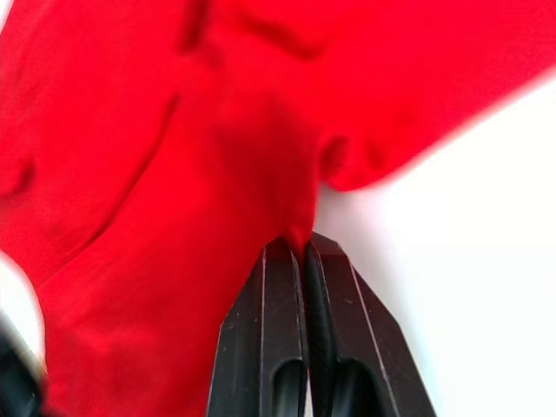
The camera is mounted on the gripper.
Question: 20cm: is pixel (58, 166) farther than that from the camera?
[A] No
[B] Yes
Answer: A

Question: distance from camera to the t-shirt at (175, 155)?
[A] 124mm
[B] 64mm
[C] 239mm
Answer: A

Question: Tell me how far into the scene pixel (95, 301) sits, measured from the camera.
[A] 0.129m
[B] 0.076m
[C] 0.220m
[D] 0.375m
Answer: A

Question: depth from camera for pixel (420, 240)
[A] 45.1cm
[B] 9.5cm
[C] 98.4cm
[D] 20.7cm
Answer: B

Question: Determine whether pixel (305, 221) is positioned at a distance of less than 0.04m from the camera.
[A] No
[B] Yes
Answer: A

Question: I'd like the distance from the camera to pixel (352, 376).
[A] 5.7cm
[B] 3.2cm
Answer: A

